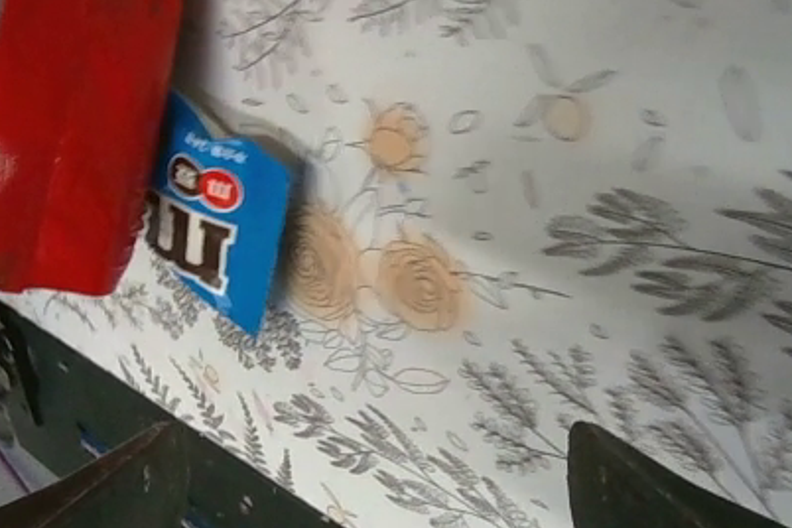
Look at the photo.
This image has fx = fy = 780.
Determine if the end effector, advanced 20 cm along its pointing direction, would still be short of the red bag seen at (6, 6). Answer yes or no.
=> No.
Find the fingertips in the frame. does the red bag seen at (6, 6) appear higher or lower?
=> Higher.
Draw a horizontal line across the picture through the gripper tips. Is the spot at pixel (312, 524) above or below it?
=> Below.
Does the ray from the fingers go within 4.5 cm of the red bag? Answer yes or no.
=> No.
